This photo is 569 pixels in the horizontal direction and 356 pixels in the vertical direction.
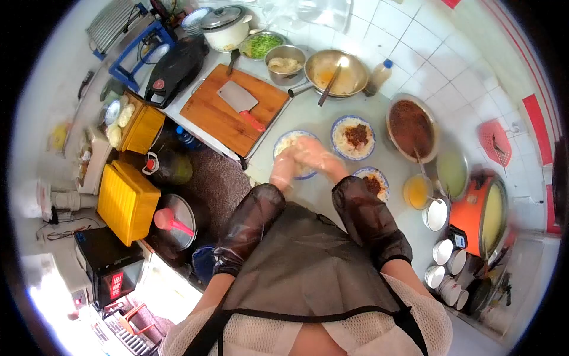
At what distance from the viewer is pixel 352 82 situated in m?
0.60

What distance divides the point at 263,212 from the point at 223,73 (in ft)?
2.07

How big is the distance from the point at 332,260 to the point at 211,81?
30.96 inches

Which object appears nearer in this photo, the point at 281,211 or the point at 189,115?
the point at 281,211

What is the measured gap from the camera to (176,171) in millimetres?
1184

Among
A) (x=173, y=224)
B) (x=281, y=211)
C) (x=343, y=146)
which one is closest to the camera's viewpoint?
(x=281, y=211)

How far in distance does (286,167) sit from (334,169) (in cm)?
12.1

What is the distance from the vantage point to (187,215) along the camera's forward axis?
1.06 meters

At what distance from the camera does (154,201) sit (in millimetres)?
883

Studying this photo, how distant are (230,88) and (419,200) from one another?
149.6 cm

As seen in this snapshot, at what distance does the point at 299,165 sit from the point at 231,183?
1023 millimetres

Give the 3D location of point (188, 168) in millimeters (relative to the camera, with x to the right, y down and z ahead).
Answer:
(-824, -109, 1312)

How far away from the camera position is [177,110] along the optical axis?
644 millimetres

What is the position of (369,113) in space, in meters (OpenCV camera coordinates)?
(0.329, -0.288, 0.666)

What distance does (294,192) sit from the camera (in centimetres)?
63.1

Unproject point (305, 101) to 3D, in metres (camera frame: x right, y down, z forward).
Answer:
(0.064, -0.331, 0.690)

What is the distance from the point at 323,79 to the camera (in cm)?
62.6

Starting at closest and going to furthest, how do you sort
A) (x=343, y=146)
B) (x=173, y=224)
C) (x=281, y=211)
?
(x=281, y=211)
(x=343, y=146)
(x=173, y=224)

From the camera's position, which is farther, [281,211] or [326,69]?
[326,69]

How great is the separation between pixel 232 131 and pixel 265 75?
296 mm

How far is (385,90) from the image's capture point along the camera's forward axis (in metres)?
0.61

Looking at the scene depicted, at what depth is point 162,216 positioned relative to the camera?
40.16 inches
